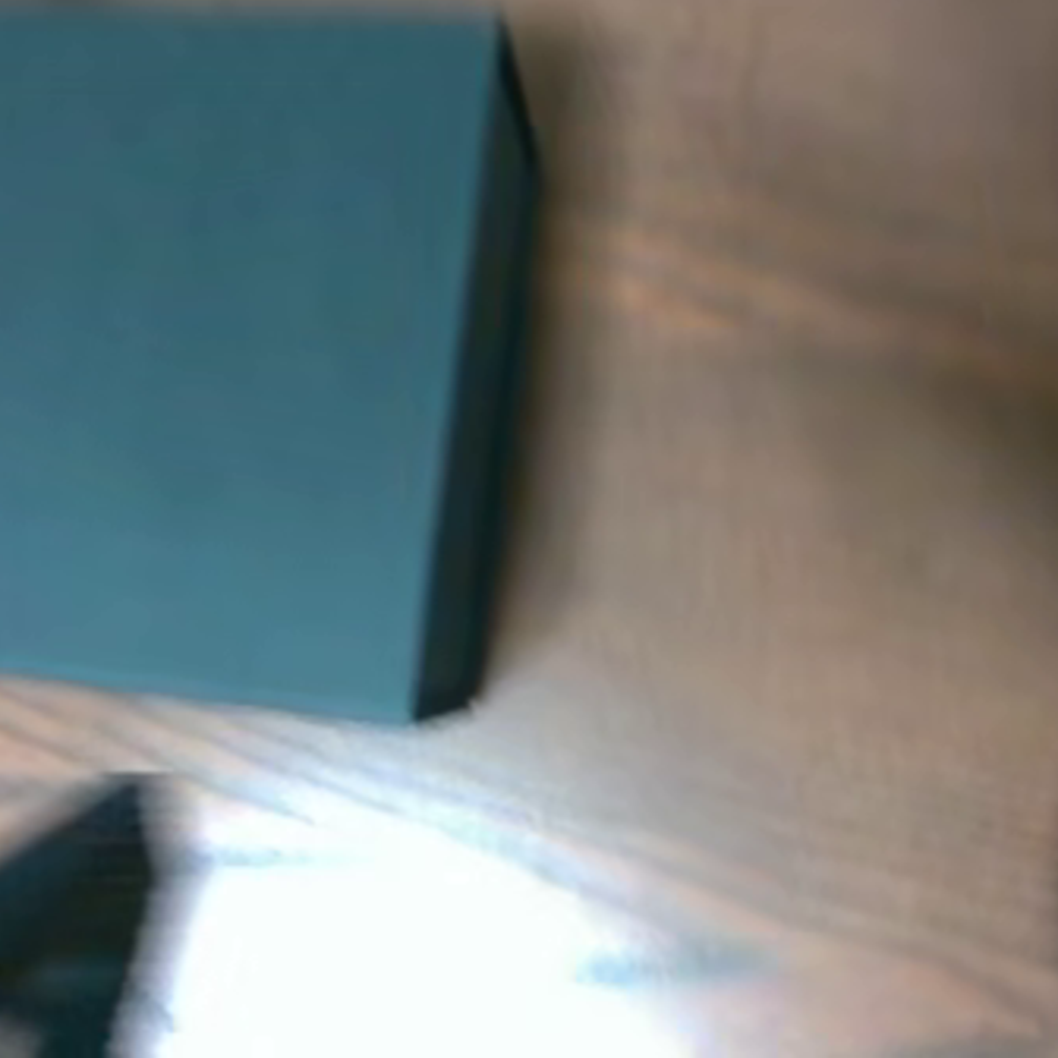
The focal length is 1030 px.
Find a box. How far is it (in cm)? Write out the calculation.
Pixel: (105, 445)
Edge pixels: (65, 677), (145, 8)
Apparent span = sqrt((145 - 65)**2 + (677 - 8)**2) = 674 px
True span ~ 17.5 cm
Depth = focal length * true span / apparent span = 1030 * 17.5 / 674 = 26.7 cm
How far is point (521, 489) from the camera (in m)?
0.32
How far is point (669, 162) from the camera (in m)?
0.34
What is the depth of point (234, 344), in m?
0.25
